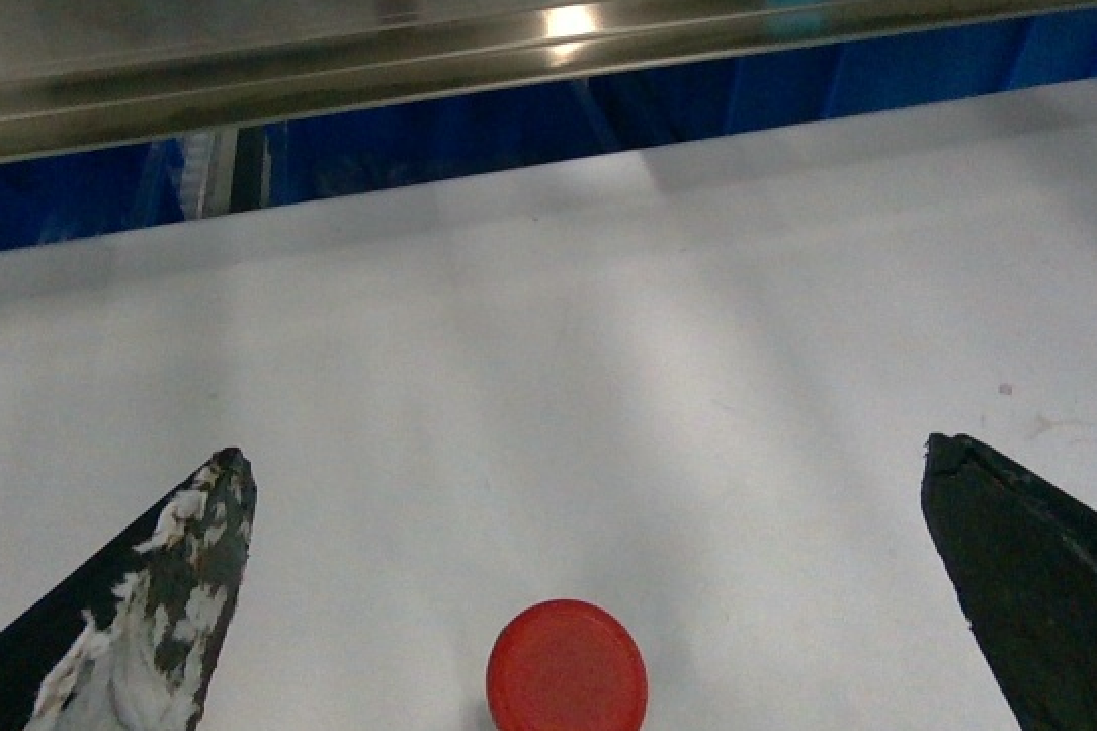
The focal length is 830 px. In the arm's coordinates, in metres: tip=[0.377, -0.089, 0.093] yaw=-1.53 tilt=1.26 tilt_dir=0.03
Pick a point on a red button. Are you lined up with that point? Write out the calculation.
Red button: at (563, 675)
Going straight down, the gripper lands at: (568, 712)
Error right in the image ≈ -0.001 m
Error up in the image ≈ 0.008 m
Image right, in the arm's axes = (cos(yaw), sin(yaw)) = (cos(-1.53), sin(-1.53)) = (0.041, -0.999)
Image up, in the arm's axes = (-sin(yaw), cos(yaw)) = (0.999, 0.041)
Move = error right × image right + error up × image up = -0.001 × (0.041, -0.999) + 0.008 × (0.999, 0.041) = (0.008, 0.001) m
Target = tip + move = (0.377, -0.089) + (0.008, 0.001) = (0.385, -0.088) m
Length of the move = √(0.008² + 0.001²) = 0.008 m
Lined up (within 0.02 m)? 0.008 < 0.02, so yes
